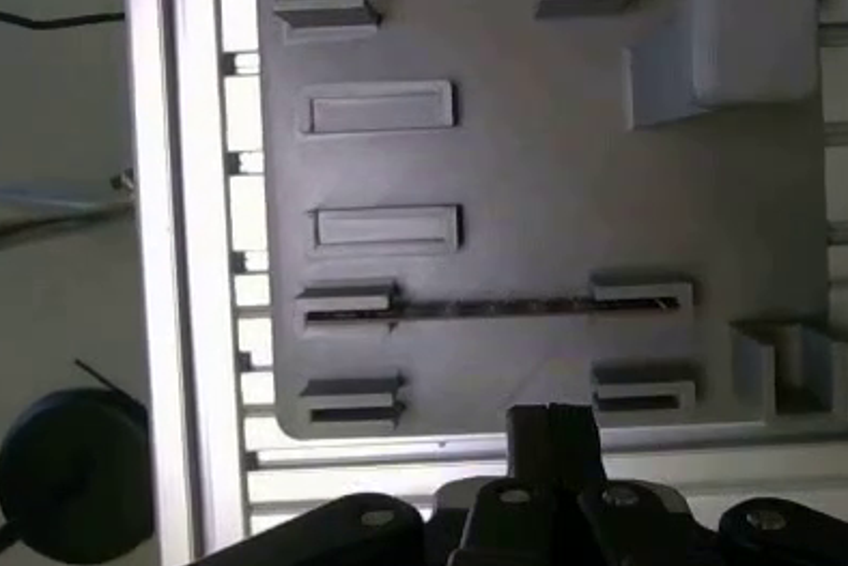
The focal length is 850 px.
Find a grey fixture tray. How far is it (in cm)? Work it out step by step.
Location: (491, 244)
Edge pixels: (268, 172), (822, 149)
Apparent span = √((822 − 268)² + (172 − 149)²) = 554 px
Real span ≈ 21.6 cm
Distance from the camera = focal length × real span ÷ apparent span = 850 × 21.6 ÷ 554 = 33.1 cm
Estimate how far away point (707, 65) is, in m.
0.19
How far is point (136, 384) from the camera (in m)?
1.16
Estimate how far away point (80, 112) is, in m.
1.15
